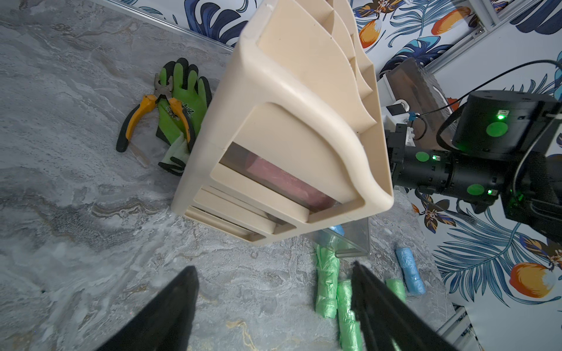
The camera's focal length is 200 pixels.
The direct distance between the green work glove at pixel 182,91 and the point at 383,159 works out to 14.3 inches.
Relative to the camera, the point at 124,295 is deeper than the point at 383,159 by 2.3 inches.
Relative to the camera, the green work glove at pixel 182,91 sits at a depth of 14.8 inches.
